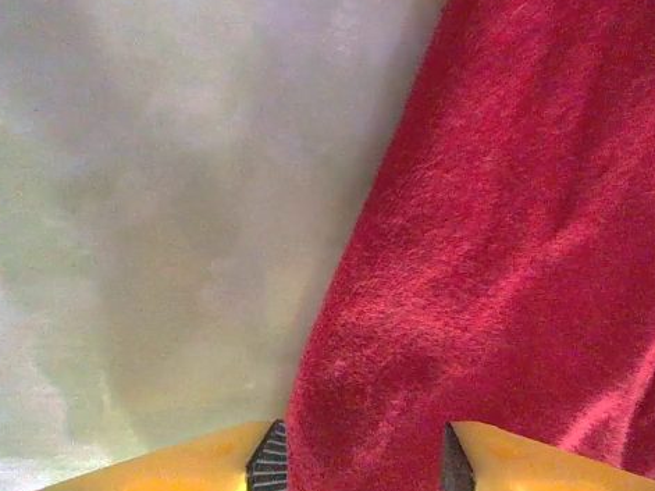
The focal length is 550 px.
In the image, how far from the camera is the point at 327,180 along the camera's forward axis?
0.295 ft

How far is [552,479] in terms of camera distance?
0.068 m

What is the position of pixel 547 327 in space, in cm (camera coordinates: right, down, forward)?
(4.7, 1.7, 11.3)

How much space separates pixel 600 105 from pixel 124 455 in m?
0.108

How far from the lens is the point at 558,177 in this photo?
0.333ft

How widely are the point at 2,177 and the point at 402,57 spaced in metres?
0.061

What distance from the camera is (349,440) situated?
109mm

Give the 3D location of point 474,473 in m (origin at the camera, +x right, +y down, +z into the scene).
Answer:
(0.020, 0.031, 0.074)

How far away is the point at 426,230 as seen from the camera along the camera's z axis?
0.316ft

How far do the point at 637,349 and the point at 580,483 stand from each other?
64mm

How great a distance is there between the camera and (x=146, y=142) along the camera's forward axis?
80 mm

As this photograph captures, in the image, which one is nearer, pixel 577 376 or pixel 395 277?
pixel 395 277

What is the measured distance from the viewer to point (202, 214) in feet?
0.284

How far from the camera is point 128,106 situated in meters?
0.078

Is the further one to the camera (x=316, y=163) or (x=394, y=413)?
(x=394, y=413)

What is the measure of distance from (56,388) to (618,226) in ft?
0.358

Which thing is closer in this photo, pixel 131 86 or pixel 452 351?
pixel 131 86

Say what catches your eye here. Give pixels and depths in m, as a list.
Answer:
- red cloth (565, 189): 0.103 m
